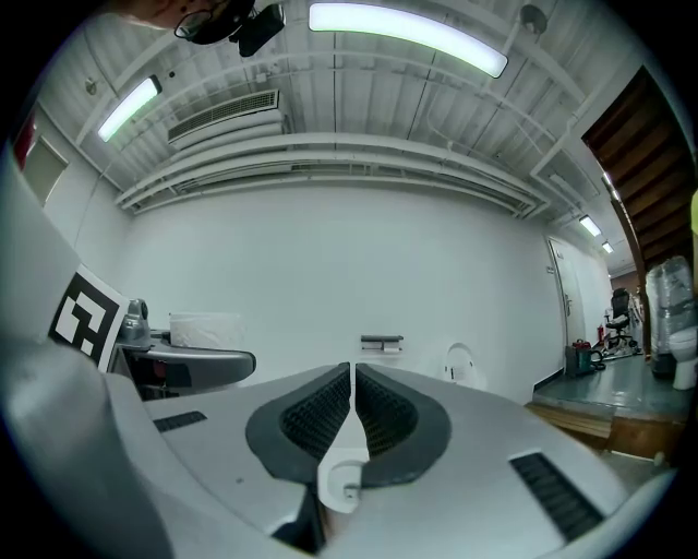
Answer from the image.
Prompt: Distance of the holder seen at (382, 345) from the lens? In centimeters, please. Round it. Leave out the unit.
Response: 110

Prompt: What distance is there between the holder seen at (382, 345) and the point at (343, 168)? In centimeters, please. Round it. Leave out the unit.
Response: 165

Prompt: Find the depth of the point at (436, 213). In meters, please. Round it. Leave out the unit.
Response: 1.51

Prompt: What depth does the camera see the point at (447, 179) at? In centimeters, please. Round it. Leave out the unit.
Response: 146

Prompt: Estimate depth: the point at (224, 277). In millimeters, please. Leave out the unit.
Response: 1222

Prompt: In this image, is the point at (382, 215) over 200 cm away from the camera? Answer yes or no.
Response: no

